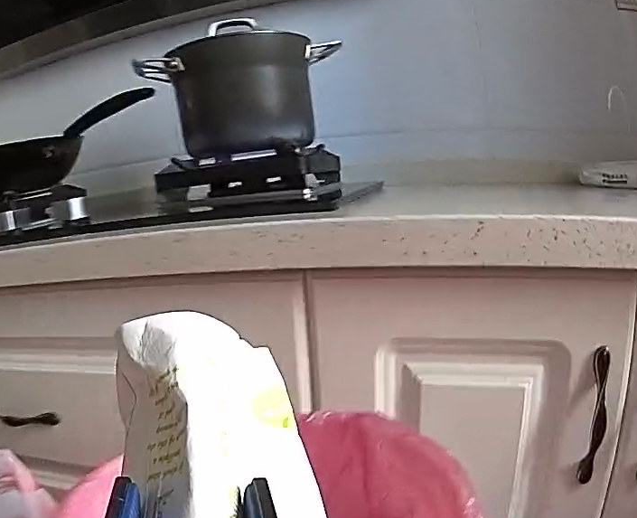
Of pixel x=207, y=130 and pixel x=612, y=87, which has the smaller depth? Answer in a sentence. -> Of pixel x=207, y=130 and pixel x=612, y=87, the shallower in depth is pixel x=207, y=130.
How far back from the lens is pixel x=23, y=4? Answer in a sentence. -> The range from the camera to pixel x=23, y=4 is 941 mm.
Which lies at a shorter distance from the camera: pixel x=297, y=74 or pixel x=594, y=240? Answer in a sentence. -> Measured from the camera, the closer of pixel x=297, y=74 and pixel x=594, y=240 is pixel x=594, y=240.
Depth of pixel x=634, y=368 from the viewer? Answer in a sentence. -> The camera depth at pixel x=634, y=368 is 429 mm.
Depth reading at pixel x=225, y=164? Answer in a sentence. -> Seen from the camera, pixel x=225, y=164 lies at a depth of 707 mm.
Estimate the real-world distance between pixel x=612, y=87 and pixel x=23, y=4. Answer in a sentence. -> The distance of pixel x=612, y=87 from pixel x=23, y=4 is about 1126 mm.
